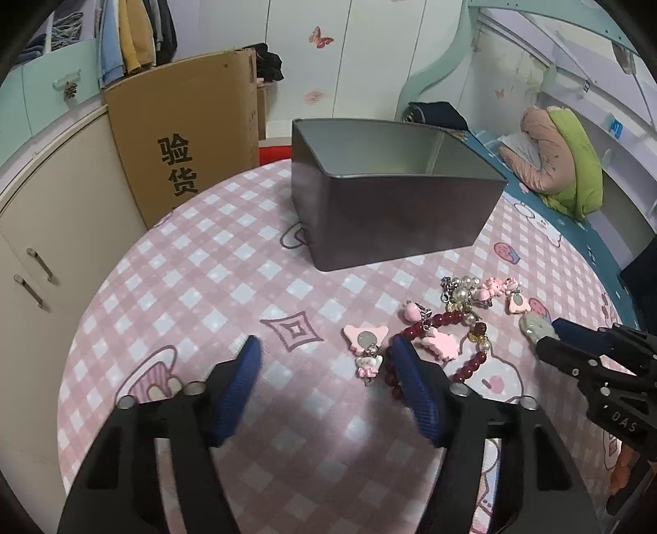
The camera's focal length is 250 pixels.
Q1. Which lies at the greater depth: the surface at (244, 169) or the surface at (226, 293)?
A) the surface at (226, 293)
B) the surface at (244, 169)
A1. B) the surface at (244, 169)

Q2. quick check: the surface at (385, 189) or the surface at (219, 241) closer to cam?
A) the surface at (385, 189)
B) the surface at (219, 241)
A2. A) the surface at (385, 189)

Q3. What is the depth value of the surface at (153, 107)?
A) 991 mm
B) 217 mm
C) 464 mm
A3. C) 464 mm

Q4. How far does the surface at (380, 295) lie from the point of view of this shot?
A) 156 mm
B) 270 mm
A4. A) 156 mm

